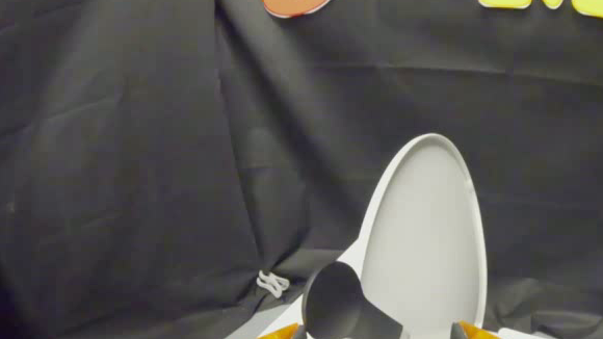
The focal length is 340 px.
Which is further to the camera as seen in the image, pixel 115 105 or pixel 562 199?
pixel 115 105

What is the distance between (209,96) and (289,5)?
429mm

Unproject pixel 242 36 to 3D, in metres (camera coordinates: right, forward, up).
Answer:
(-0.228, 1.060, 0.517)

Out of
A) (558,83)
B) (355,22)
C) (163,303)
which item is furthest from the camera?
(163,303)

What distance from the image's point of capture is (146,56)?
918mm

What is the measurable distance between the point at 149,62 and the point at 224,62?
0.29 metres

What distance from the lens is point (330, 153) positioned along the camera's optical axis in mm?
1097

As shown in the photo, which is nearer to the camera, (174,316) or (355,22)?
(355,22)

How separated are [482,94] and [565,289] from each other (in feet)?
2.66

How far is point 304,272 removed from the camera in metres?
1.26

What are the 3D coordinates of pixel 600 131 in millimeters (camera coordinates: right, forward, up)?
(730, 588, 136)

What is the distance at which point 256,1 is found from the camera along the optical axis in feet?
3.36

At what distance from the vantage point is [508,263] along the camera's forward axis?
889 mm

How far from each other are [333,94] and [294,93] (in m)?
0.13

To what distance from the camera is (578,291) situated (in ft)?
2.50

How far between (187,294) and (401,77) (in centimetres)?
109.1

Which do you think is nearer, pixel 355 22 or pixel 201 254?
pixel 355 22

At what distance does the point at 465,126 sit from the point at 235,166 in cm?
77.4

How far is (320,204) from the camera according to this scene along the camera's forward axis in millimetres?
1222

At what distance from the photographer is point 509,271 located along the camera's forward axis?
897 mm

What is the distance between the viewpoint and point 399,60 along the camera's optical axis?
85.9cm

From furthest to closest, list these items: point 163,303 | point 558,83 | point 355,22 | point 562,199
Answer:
1. point 163,303
2. point 355,22
3. point 562,199
4. point 558,83

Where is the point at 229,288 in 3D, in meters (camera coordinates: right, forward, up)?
(-0.298, 1.186, -0.501)
